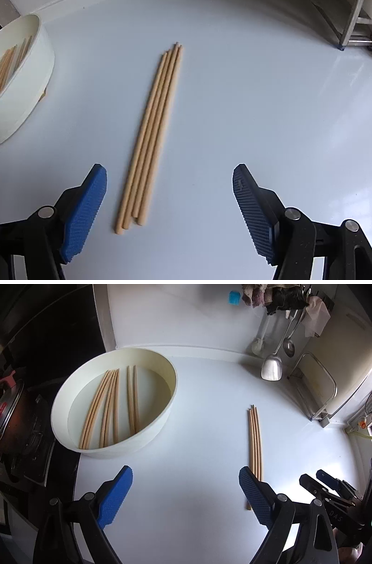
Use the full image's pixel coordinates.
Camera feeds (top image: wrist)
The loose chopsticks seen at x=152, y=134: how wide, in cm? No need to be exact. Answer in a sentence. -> The real width of the loose chopsticks seen at x=152, y=134 is roughly 3 centimeters.
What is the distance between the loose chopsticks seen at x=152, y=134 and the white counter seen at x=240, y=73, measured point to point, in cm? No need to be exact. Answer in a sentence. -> A string stretched from the loose chopsticks seen at x=152, y=134 to the white counter seen at x=240, y=73 would measure 13 centimeters.
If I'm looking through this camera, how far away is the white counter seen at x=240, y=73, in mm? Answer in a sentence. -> From the viewpoint of this photo, the white counter seen at x=240, y=73 is 265 millimeters away.
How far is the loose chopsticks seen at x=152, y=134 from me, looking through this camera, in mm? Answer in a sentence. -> Relative to the camera, the loose chopsticks seen at x=152, y=134 sits at a depth of 244 millimeters.
